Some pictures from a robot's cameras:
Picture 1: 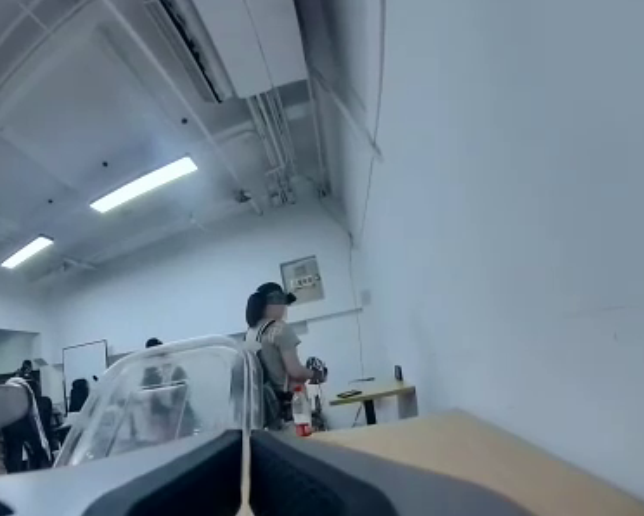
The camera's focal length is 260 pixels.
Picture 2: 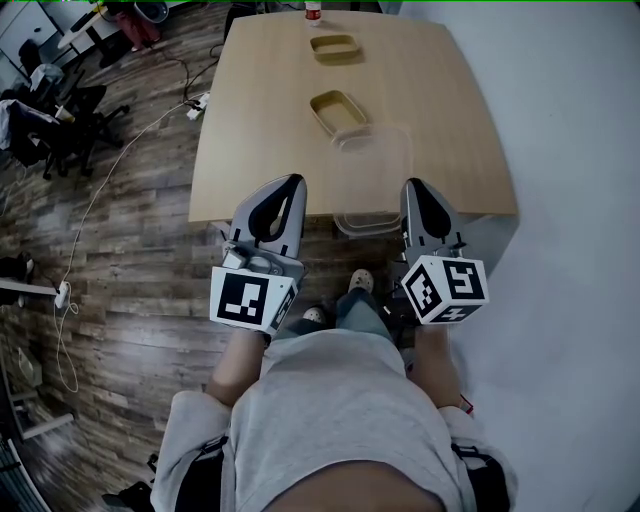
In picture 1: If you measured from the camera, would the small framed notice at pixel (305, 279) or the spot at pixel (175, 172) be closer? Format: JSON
{"answer": "spot at pixel (175, 172)"}
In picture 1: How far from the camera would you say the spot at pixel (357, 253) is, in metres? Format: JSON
{"answer_m": 3.13}
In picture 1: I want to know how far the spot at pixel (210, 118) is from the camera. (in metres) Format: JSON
{"answer_m": 2.26}
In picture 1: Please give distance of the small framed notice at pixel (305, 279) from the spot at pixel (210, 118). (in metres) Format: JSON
{"answer_m": 2.03}
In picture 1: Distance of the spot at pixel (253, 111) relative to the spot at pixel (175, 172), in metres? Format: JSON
{"answer_m": 0.86}
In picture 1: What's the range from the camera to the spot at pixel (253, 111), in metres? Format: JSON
{"answer_m": 2.14}
